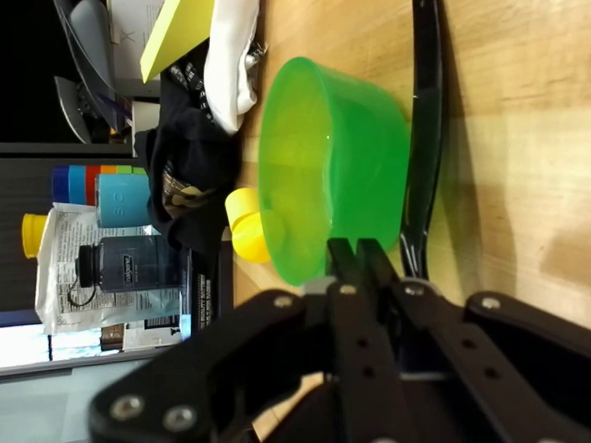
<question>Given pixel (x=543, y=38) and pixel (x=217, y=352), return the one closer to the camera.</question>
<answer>pixel (x=217, y=352)</answer>
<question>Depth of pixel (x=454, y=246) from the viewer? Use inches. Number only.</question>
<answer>7.8</answer>
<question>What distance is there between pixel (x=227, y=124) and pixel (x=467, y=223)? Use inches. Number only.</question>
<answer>13.3</answer>
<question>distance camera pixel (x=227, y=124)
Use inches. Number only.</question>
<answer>18.8</answer>
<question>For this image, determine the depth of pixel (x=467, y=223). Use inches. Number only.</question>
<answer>7.4</answer>
